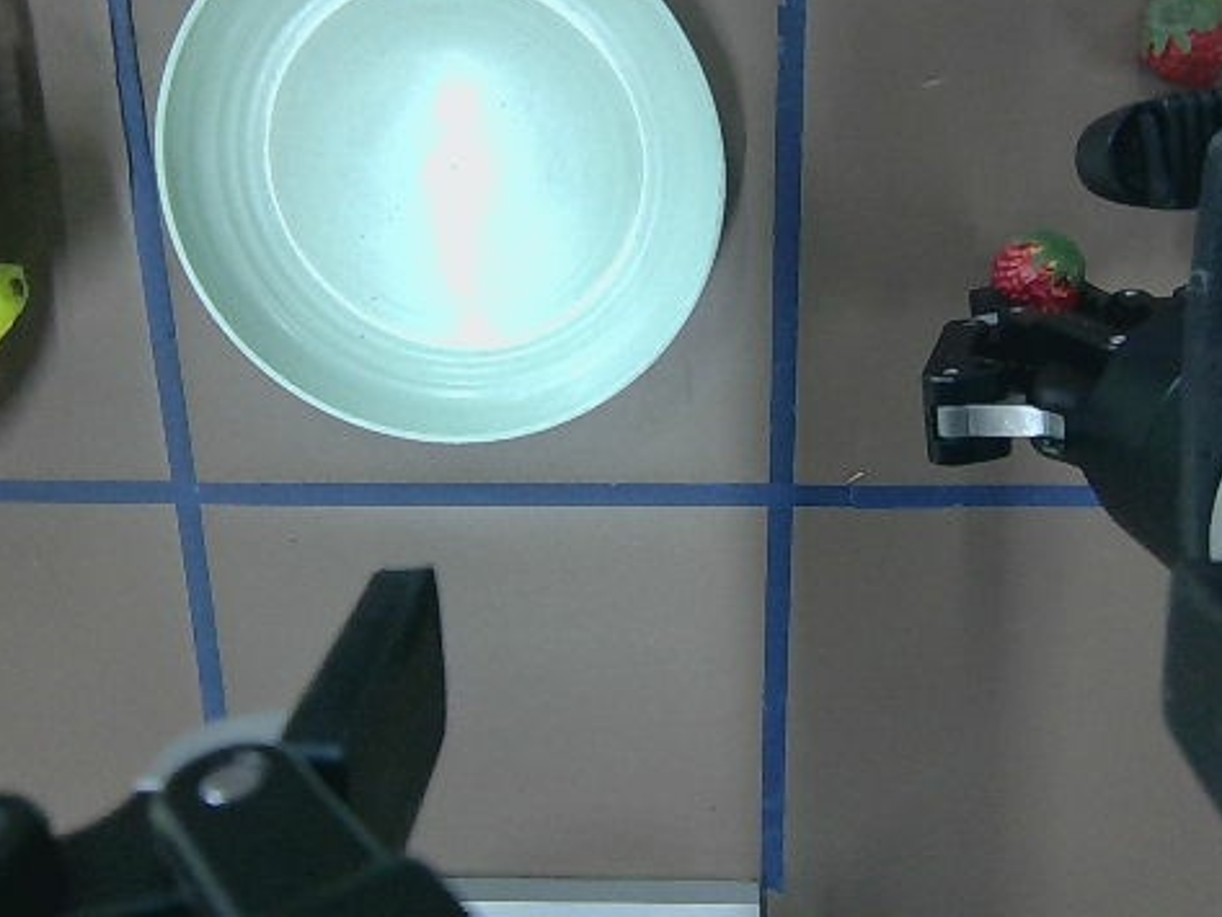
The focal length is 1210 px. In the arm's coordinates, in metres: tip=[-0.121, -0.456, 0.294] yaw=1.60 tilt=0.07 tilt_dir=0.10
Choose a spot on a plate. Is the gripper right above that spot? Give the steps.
Plate: pixel (440, 143)
Where the gripper would land: (760, 176)
Error right in the image ≈ -0.115 m
Error up in the image ≈ 0.015 m
Image right, in the arm's axes = (cos(yaw), sin(yaw)) = (cos(1.60), sin(1.60)) = (-0.029, 1.000)
Image up, in the arm's axes = (-sin(yaw), cos(yaw)) = (-1.000, -0.029)
Move = error right × image right + error up × image up = -0.115 × (-0.029, 1.000) + 0.015 × (-1.000, -0.029) = (-0.012, -0.115) m
New position = tip + move = (-0.121, -0.456) + (-0.012, -0.115) = (-0.133, -0.571) m
Distance to move = √((-0.012)² + (-0.115)²) = 0.116 m
Lined up (within 0.02 m)? 0.116 ≥ 0.02, so no
